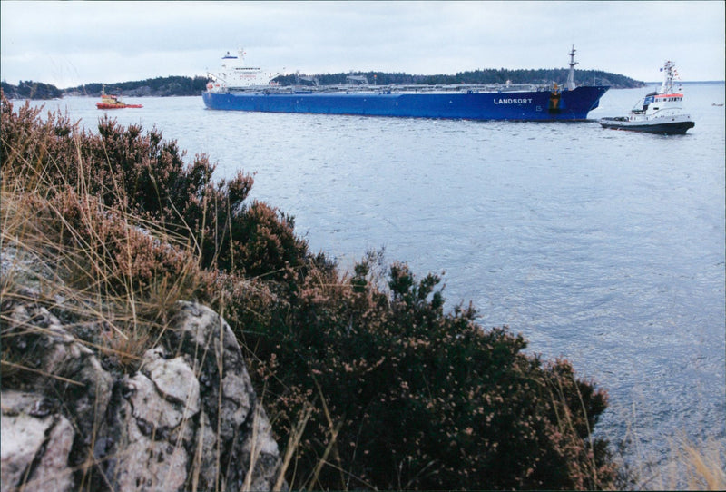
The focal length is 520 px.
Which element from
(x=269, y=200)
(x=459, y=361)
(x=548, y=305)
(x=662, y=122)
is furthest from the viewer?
(x=662, y=122)

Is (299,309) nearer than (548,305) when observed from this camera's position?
Yes

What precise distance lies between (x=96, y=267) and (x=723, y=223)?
21.0 meters

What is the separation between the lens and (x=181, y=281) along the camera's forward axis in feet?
13.2

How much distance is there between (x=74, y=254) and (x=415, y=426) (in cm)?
301

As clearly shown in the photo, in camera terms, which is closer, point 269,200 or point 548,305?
point 548,305

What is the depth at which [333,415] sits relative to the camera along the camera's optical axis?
3.94 m

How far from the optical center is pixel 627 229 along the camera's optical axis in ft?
57.1

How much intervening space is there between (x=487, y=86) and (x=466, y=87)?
2.53m

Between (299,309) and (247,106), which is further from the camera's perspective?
(247,106)

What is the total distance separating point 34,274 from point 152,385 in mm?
1310

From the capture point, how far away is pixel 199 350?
344 cm

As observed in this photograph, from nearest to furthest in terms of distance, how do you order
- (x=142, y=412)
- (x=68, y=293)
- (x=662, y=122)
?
(x=142, y=412) → (x=68, y=293) → (x=662, y=122)

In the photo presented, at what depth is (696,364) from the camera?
8414 mm

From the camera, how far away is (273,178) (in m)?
24.4

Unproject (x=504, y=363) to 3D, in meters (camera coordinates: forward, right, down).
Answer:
(4.40, 1.20, 1.00)

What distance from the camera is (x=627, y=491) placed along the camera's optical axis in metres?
3.52

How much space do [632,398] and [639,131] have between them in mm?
44214

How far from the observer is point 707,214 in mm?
19875

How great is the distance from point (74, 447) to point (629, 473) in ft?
11.9

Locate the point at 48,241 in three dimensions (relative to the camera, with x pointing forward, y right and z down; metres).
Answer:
(4.24, -2.58, -0.04)

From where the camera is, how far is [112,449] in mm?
2781

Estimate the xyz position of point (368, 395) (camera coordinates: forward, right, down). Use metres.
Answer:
(4.20, 0.05, 1.21)
